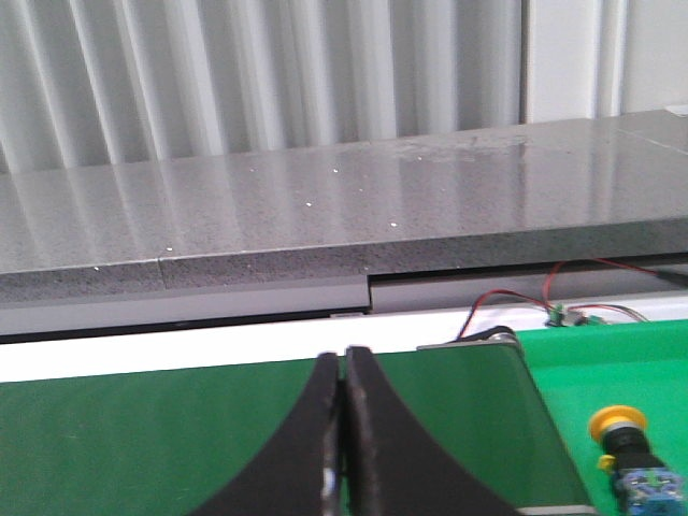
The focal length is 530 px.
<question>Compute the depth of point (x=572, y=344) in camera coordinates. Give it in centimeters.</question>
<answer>47.7 centimeters.</answer>
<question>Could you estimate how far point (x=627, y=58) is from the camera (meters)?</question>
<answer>1.008 meters.</answer>
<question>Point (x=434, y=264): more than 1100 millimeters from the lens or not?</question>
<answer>Nope.</answer>
